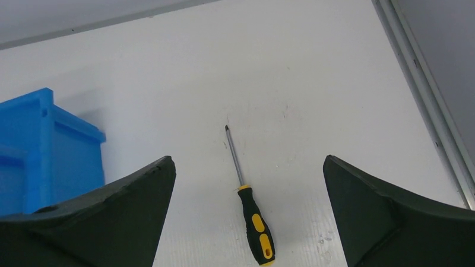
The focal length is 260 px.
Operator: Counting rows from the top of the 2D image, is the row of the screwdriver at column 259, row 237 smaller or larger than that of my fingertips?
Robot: The row number is larger for the screwdriver at column 259, row 237.
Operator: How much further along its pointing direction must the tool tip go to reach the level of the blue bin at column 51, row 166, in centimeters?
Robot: 7.2 cm forward.
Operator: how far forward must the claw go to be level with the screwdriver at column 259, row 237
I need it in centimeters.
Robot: 1.8 cm from the fingertips.
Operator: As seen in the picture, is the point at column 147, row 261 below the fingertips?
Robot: Yes.
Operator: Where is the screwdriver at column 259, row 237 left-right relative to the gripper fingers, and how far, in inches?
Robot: 0.4 in right, approximately.
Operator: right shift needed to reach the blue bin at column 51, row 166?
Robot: no
